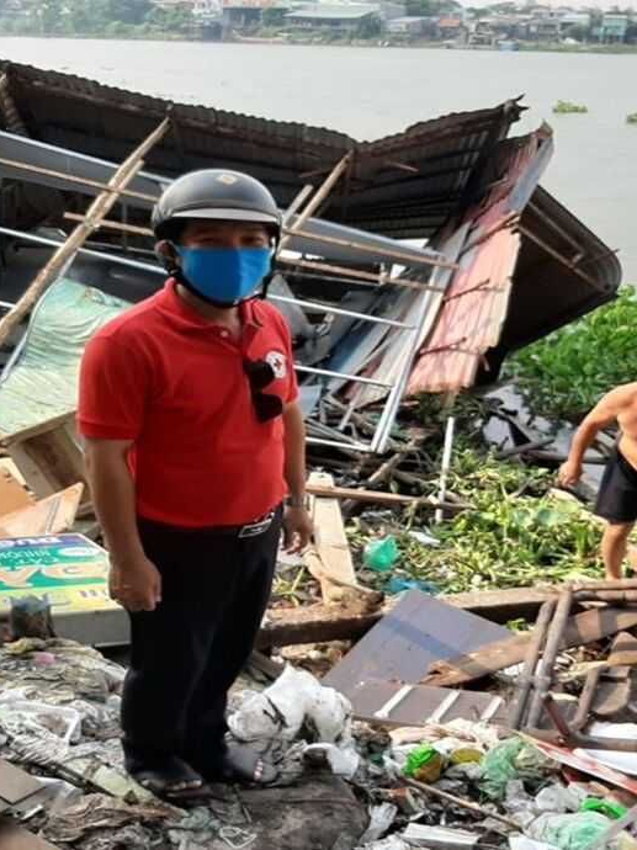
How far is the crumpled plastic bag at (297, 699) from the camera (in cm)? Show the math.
Opposite edges: (227, 718), (350, 719)
True size ≈ 38.3 cm
Apparent size = √((350 - 227)² + (719 - 718)²) = 123 px
Focal length ≈ 1090 px
Distance = focal length × true size / apparent size = 1090 × 38.3 / 123 = 339.4 cm
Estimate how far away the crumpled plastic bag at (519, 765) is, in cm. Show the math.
Opposite edges: (483, 792), (536, 748)
True size ≈ 21.7 cm
Apparent size = √((536 - 483)² + (792 - 748)²) = 69 px
Distance = focal length × true size / apparent size = 1090 × 21.7 / 69 = 342.8 cm
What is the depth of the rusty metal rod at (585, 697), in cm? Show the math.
Opposite edges: (597, 665), (576, 731)
True size ≈ 24.2 cm
Apparent size = √((597 - 576)² + (731 - 665)²) = 69 px
Distance = focal length × true size / apparent size = 1090 × 24.2 / 69 = 382.3 cm
